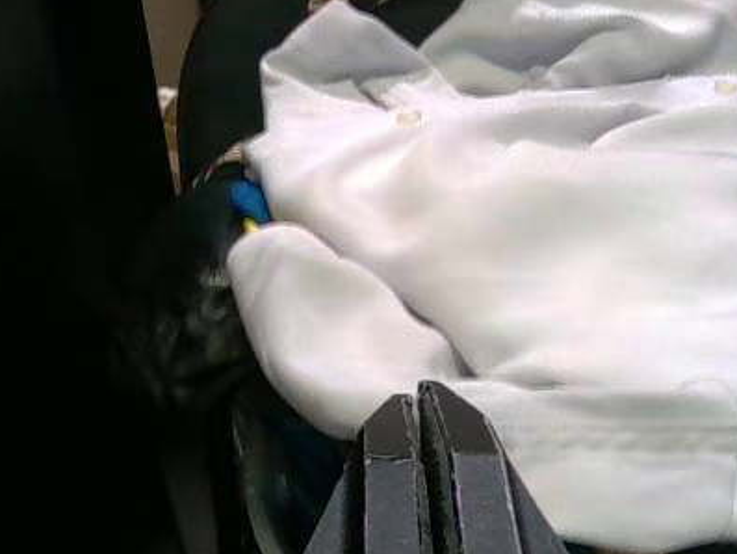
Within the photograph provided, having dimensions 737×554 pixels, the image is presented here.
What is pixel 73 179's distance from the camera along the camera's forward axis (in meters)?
0.338

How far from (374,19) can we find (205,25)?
161 millimetres

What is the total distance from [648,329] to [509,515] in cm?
15.7

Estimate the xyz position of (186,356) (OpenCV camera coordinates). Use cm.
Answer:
(-6.5, 2.8, 26.7)

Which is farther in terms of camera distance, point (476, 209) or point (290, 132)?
point (290, 132)

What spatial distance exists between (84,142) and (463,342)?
8.33 inches

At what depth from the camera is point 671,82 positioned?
1.274 feet

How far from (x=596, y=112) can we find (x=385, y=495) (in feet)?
0.988

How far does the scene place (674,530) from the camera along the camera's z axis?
172 millimetres

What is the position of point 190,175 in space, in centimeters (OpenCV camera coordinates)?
(-11.2, -6.3, 47.8)

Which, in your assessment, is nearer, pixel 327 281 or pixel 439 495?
pixel 439 495

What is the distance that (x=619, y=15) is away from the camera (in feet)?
1.281

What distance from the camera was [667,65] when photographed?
1.296 feet

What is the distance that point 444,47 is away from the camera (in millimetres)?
391

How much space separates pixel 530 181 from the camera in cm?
26.7

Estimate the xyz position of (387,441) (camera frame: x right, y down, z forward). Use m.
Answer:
(0.002, 0.020, 0.090)

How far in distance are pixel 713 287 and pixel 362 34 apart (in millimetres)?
213

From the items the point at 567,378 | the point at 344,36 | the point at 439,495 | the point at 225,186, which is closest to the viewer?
the point at 439,495

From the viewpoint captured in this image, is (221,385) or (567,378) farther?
(221,385)

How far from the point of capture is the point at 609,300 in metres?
0.233

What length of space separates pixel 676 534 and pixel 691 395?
0.033 metres

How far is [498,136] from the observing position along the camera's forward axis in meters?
0.319

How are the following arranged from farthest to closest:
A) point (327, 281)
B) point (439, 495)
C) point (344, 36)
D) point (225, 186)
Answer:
point (344, 36), point (225, 186), point (327, 281), point (439, 495)
